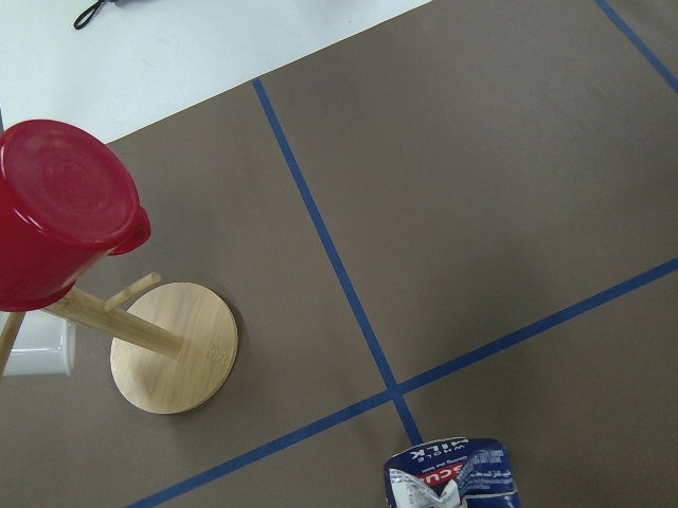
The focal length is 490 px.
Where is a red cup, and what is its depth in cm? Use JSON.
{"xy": [71, 212], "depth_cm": 21.9}
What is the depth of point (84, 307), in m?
0.33
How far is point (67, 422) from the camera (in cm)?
47.5
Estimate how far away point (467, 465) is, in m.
0.24
